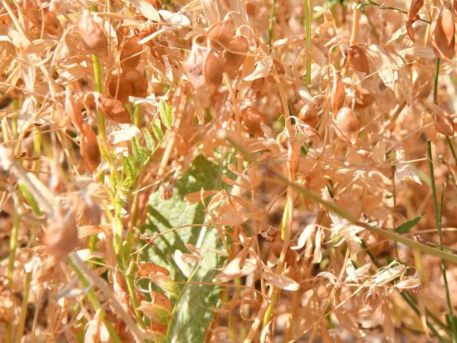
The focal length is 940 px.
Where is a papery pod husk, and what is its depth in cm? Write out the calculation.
Pixel: (90, 147)
Edge pixels: (84, 122), (93, 171)
Size in the image = √((93 - 84)² + (171 - 122)²) = 50 px
Physical size ≈ 1.3 cm
Depth = focal length × physical size / size in the image = 940 × 1.3 / 50 = 24.4 cm
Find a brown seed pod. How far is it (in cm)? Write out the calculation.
Pixel: (444, 34)
Edge pixels: (443, 58), (444, 7)
Size in the image = √((444 - 443)² + (58 - 7)²) = 51 px
Physical size ≈ 1.5 cm
Depth = focal length × physical size / size in the image = 940 × 1.5 / 51 = 27.6 cm
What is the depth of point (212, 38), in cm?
25.7
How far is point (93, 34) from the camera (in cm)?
25.5
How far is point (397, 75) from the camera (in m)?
0.28
